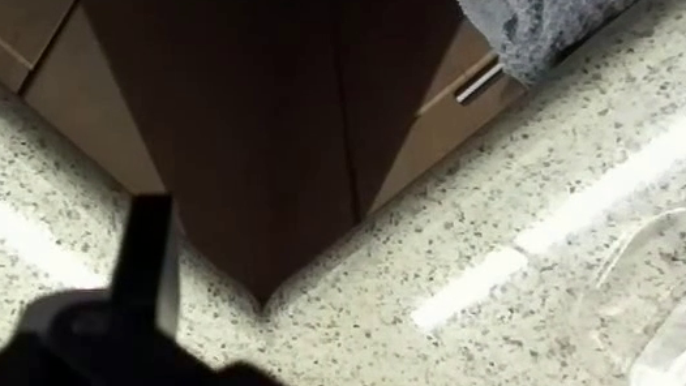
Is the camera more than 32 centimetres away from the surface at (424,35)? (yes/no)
Yes
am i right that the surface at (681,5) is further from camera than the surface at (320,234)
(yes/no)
No
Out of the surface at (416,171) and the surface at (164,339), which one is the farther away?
The surface at (416,171)
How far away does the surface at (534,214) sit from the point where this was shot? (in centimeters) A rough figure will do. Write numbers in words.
Fifty-four centimetres
